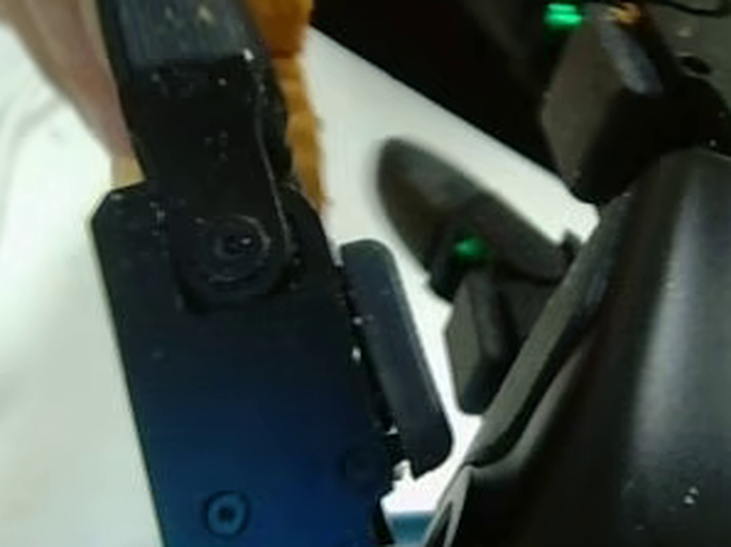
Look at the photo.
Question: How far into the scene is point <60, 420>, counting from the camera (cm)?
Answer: 25.9cm

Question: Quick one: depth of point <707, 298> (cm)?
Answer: 6.9cm

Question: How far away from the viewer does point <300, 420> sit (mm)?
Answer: 74mm

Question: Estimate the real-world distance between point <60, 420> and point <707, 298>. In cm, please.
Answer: 23.9cm

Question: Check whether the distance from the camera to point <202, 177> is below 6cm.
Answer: no

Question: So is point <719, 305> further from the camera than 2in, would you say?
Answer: yes

